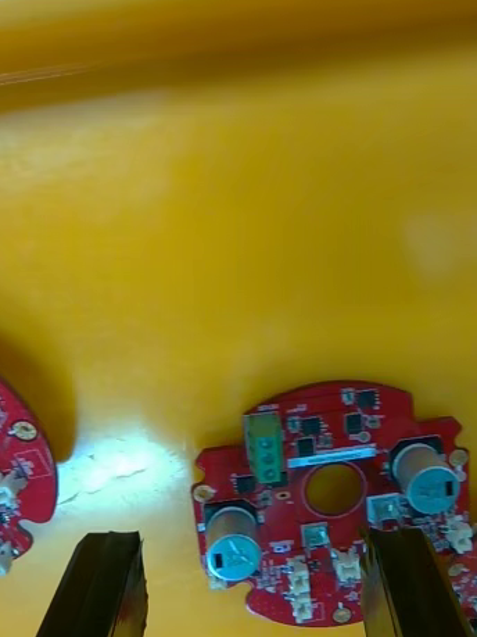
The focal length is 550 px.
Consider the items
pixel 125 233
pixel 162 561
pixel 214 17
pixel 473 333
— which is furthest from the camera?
pixel 162 561

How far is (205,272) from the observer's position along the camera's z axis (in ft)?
0.50

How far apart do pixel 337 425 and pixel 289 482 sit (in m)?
0.02

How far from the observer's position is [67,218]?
143 mm

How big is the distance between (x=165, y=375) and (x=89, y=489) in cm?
4.9

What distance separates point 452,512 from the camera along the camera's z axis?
18.3 centimetres

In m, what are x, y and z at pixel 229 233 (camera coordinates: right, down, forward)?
(-0.002, -0.023, 0.148)

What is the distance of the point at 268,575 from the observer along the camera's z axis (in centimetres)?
18.6

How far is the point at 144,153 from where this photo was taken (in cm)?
13.8

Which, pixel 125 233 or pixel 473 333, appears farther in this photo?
pixel 473 333

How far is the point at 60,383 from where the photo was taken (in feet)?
0.54

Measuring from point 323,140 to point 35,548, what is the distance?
16.2cm

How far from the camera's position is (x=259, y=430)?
6.39 inches

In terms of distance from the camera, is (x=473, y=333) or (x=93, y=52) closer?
(x=93, y=52)

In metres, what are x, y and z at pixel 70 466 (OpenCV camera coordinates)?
(-0.053, 0.047, 0.177)

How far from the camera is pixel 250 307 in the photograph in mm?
158

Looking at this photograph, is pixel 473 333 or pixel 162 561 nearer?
pixel 473 333

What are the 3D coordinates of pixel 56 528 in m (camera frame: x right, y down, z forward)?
(-0.061, 0.070, 0.186)

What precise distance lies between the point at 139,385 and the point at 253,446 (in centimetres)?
3.9

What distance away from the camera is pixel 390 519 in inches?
7.17

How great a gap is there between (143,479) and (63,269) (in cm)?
7.4

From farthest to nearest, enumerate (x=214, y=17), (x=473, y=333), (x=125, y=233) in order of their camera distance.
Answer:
1. (x=473, y=333)
2. (x=125, y=233)
3. (x=214, y=17)

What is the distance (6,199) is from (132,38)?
0.05 metres
